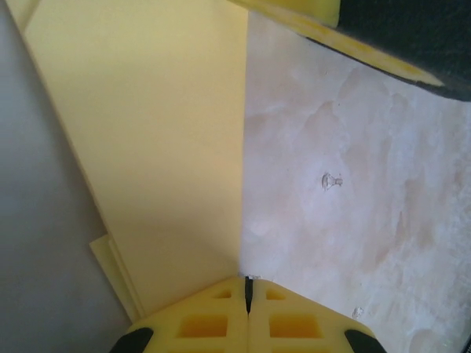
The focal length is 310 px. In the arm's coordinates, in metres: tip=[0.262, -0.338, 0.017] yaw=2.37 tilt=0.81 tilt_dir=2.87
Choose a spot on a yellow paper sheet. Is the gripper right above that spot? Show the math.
Yellow paper sheet: pixel (142, 70)
Spot straight below the gripper: (239, 291)
Offset right in the image ≈ -0.032 m
Offset up in the image ≈ 0.061 m
Image right, in the arm's axes = (cos(yaw), sin(yaw)) = (cos(2.37), sin(2.37)) = (-0.717, 0.697)
Image up, in the arm's axes = (-sin(yaw), cos(yaw)) = (-0.697, -0.717)
Move = offset right × image right + offset up × image up = -0.032 × (-0.717, 0.697) + 0.061 × (-0.697, -0.717) = (-0.020, -0.066) m
New position = tip + move = (0.262, -0.338) + (-0.020, -0.066) = (0.242, -0.404) m
Distance to move = √((-0.020)² + (-0.066)²) = 0.069 m
Lined up (within 0.02 m)? 0.069 ≥ 0.02, so no
